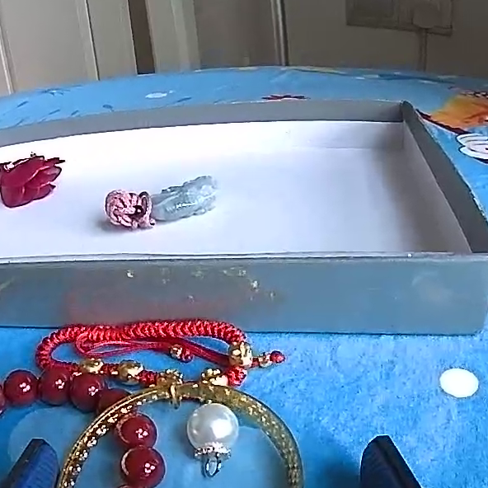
Query: Give your best guess for how wide the large white pearl @ x=209, y=429 is.
Result: approx. 1.4cm
Query: Of the pale blue stone charm @ x=196, y=198 and the grey box @ x=397, y=291, which has the smaller depth?
Result: the grey box
